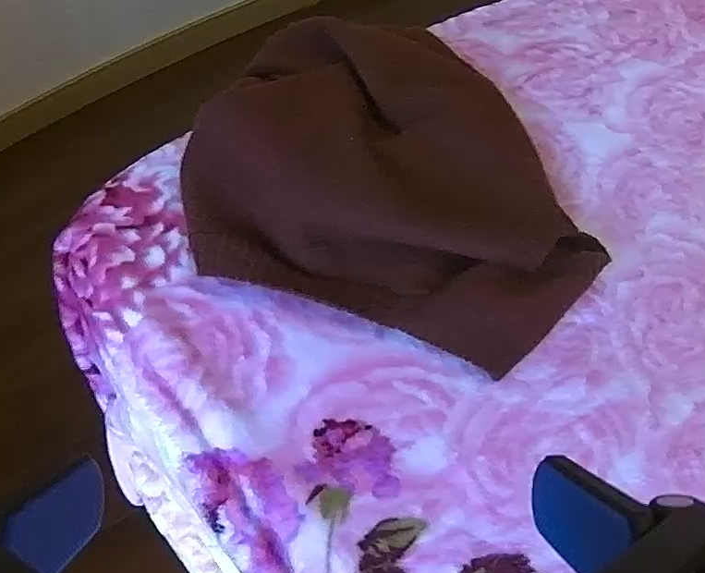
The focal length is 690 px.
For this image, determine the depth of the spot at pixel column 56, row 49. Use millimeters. Estimated at 1203 mm.
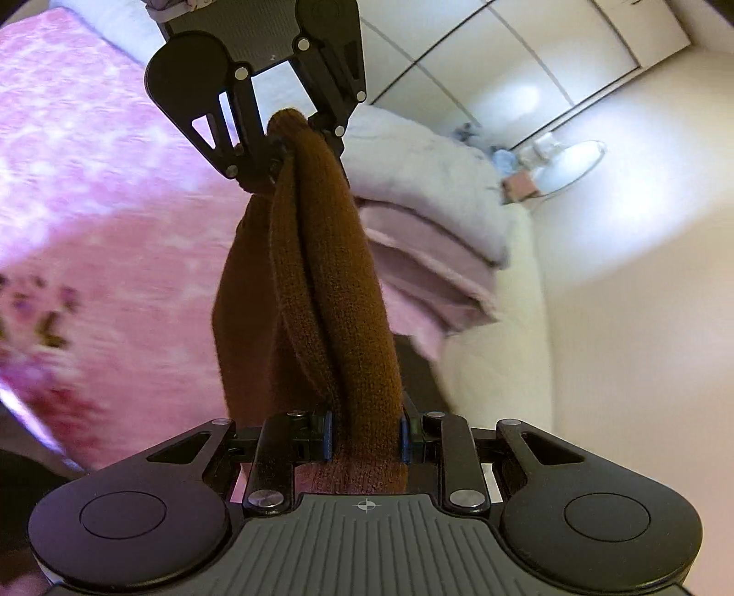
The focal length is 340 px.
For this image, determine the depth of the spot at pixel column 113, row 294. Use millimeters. Estimated at 466 mm.
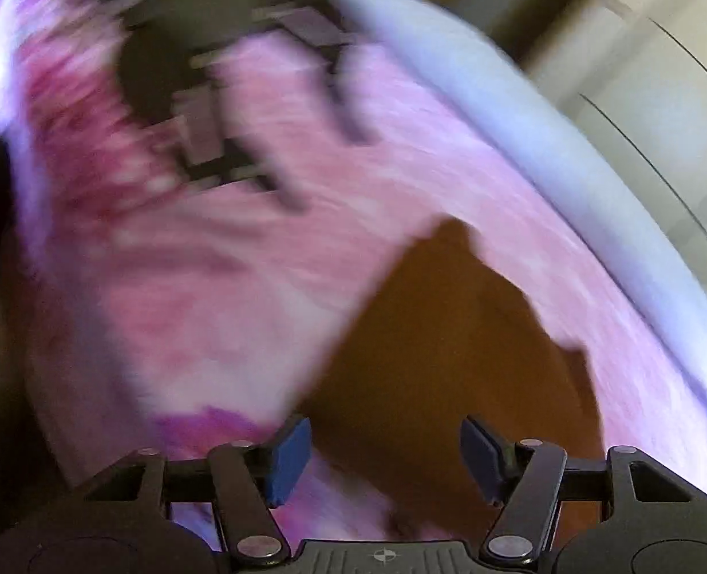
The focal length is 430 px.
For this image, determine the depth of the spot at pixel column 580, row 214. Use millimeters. Estimated at 695 mm.
